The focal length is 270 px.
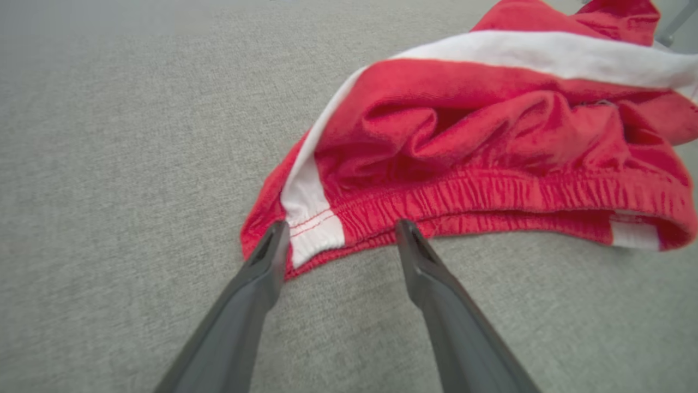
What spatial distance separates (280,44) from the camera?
0.200 meters

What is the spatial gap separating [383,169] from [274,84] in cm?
10.6

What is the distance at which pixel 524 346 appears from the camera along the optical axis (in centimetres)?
11.2

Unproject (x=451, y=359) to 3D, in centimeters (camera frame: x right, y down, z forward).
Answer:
(2.4, 3.5, 6.2)

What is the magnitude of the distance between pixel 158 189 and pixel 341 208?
0.273 feet

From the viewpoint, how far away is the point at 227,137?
140 millimetres

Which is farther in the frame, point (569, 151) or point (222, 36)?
point (222, 36)

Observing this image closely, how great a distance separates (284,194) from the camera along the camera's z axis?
11.0cm

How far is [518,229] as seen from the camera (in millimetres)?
137

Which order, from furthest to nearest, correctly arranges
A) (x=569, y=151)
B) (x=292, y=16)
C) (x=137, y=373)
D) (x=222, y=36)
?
(x=292, y=16)
(x=222, y=36)
(x=569, y=151)
(x=137, y=373)

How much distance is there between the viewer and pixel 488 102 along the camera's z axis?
0.341ft

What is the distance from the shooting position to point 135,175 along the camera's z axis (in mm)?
121

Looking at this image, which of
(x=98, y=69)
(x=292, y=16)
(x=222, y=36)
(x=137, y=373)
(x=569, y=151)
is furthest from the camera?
(x=292, y=16)

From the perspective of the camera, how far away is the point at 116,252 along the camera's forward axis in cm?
10.2

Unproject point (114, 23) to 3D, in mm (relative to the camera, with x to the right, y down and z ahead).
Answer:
(-190, -150, 203)

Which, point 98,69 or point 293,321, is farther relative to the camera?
point 98,69

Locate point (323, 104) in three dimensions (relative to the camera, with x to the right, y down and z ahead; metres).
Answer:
(-0.016, -0.064, 0.164)

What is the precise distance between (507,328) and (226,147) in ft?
0.516

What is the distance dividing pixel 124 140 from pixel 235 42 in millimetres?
116

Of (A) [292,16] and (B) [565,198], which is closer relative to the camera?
(B) [565,198]

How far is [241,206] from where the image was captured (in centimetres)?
12.0

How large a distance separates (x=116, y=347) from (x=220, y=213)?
5.9 centimetres
